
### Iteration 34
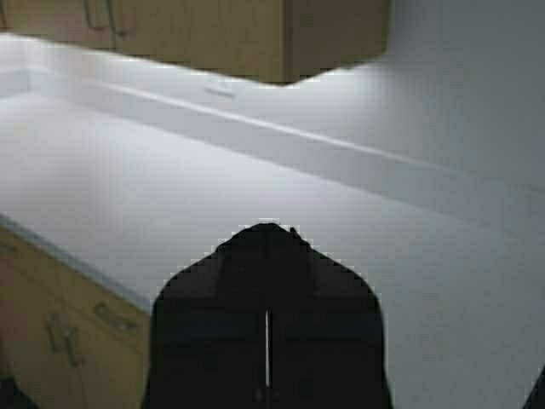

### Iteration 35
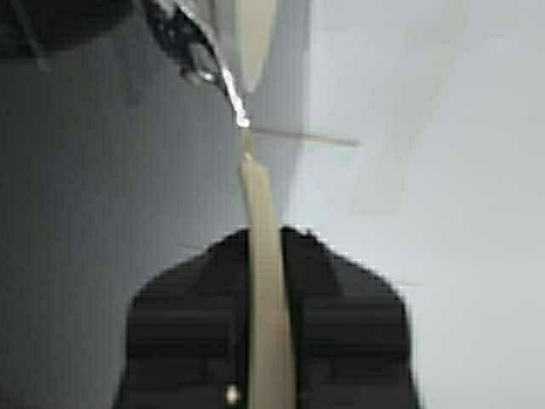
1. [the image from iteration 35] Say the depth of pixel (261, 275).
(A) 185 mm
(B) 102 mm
B
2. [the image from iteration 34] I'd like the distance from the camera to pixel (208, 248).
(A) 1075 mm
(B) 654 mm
A
